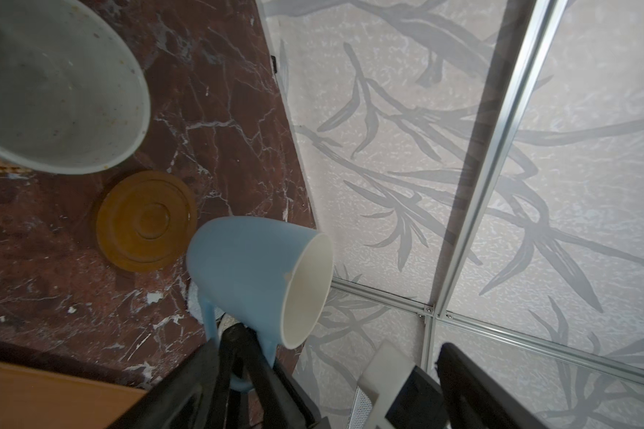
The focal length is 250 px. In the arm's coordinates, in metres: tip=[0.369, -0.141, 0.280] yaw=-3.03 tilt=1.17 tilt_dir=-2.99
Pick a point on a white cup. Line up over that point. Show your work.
White cup: pixel (64, 100)
Spot straight below the gripper: (1, 227)
Gap right in the image ~ 0.059 m
Gap up in the image ~ 0.083 m
Image right, in the arm's axes = (cos(yaw), sin(yaw)) = (cos(-3.03), sin(-3.03)) = (-0.994, -0.111)
Image up, in the arm's axes = (-sin(yaw), cos(yaw)) = (0.111, -0.994)
Move = gap right * image right + gap up * image up = 0.059 * (-0.994, -0.111) + 0.083 * (0.111, -0.994) = (-0.049, -0.089) m
Target = tip + move = (0.369, -0.141) + (-0.049, -0.089) = (0.320, -0.230) m
Length of the move = sqrt((-0.049)**2 + (-0.089)**2) = 0.102 m
Lined up to begin with (within 0.02 m)? 0.102 >= 0.02, so no
